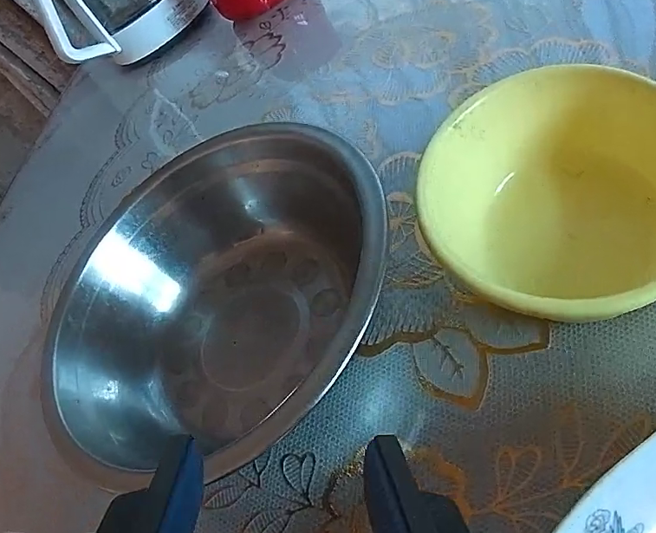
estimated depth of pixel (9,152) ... 143.3 cm
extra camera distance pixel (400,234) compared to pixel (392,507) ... 15.4 cm
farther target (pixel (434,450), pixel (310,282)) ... pixel (310,282)
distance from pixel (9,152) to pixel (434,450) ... 167.8 cm
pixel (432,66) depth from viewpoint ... 30.6 cm
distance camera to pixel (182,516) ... 9.2 cm
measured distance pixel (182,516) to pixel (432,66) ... 28.9 cm
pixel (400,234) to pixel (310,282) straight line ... 4.8 cm
